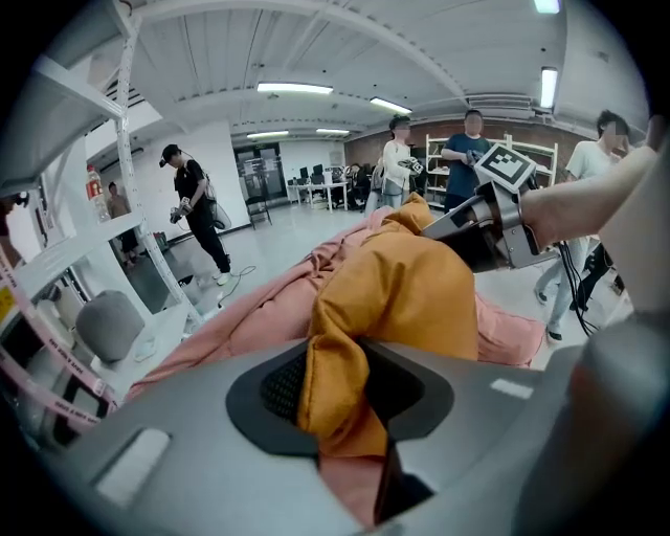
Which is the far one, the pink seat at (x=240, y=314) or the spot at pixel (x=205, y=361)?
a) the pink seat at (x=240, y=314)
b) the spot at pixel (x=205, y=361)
a)
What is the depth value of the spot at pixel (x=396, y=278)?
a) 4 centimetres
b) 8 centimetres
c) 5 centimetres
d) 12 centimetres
d)
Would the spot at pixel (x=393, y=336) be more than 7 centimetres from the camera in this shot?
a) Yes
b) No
a)
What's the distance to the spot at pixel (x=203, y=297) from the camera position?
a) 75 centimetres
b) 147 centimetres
b)
